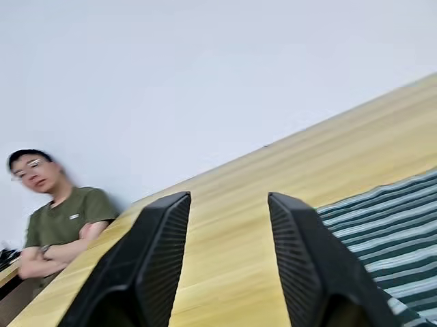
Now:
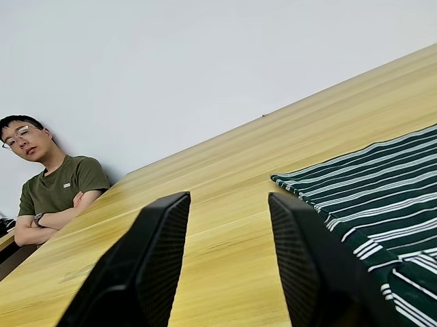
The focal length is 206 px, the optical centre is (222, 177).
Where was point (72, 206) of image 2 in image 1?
[78, 237]
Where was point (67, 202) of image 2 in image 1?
[74, 234]
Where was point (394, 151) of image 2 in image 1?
[399, 195]
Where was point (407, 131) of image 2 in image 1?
[409, 173]
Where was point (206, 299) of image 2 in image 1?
out of view
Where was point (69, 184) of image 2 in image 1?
[76, 215]
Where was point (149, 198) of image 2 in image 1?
hidden
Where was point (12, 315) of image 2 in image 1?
out of view
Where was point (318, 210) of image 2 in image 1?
hidden
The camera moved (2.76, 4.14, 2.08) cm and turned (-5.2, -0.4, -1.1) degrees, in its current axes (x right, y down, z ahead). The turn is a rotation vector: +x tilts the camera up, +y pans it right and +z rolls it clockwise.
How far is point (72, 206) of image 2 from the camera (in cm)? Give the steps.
Same point in image 1: (78, 237)
Lens distortion: small
Without the rotation = (78, 237) rotated by (5.2, 0.4, 1.1) degrees = (82, 214)
Shift in x = 82 − 72 = 10 px
Pixels from centre = 82 − 222 = -140 px
Depth = (focal length × move right − pixels from centre × move ahead) / shift = (206 × 2.76 − (-140) × 2.08) / 10 = (568.56 − (-291.2)) / 10 = 859.76 / 10 = 86.0 cm
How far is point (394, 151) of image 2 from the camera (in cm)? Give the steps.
Same point in image 1: (399, 195)
Lens distortion: small
Without the rotation = (399, 195) rotated by (5.2, 0.4, 1.1) degrees = (400, 180)
Shift in y = 180 − 151 = 29 px
Pixels from centre = 180 − 177 = 3 px
Depth = (focal length × move down − pixels from centre × move ahead) / shift = (206 × 4.14 − 3 × 2.08) / 29 = (852.84 − 6.24) / 29 = 846.6 / 29 = 29.2 cm
